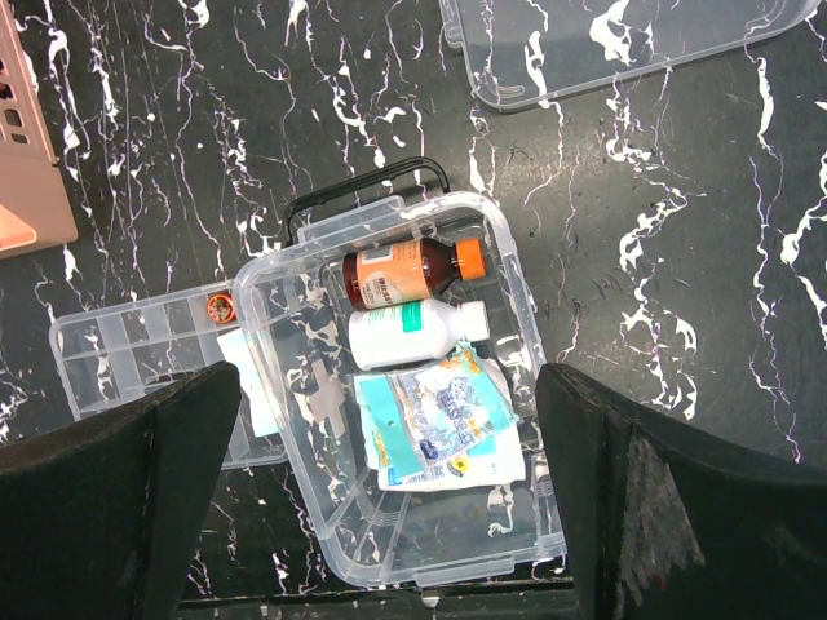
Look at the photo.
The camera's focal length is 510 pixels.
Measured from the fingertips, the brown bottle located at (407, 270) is 21 cm away.
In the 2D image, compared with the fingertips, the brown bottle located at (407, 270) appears higher.
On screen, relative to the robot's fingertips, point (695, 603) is lower.
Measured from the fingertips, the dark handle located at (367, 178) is 19 cm away.
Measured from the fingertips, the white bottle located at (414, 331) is 21 cm away.
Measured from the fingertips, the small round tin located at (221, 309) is 32 cm away.
